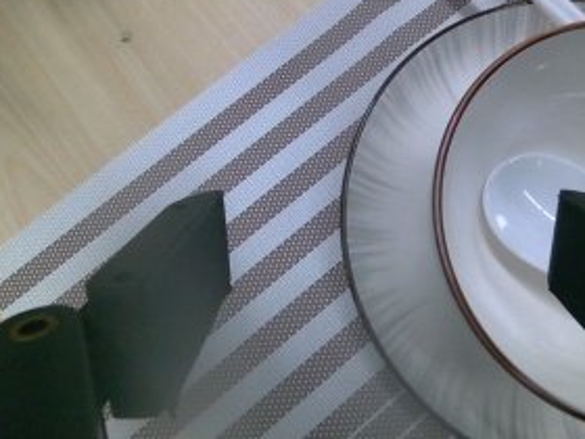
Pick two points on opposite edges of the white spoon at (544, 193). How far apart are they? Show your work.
Physical size ≈ 4.2 cm
Edges: (503, 245), (570, 162)
Size in pixels = √((570 − 503)² + (245 − 162)²) = 107 px
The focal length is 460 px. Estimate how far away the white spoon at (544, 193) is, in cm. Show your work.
Depth = focal length × physical size / size in pixels = 460 × 4.2 / 107 = 18.1 cm
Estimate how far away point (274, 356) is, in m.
0.192
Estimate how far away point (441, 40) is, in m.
0.186
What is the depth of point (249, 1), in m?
0.231
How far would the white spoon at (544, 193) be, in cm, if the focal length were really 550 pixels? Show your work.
Depth = focal length × physical size / size in pixels = 550 × 4.2 / 107 = 21.6 cm
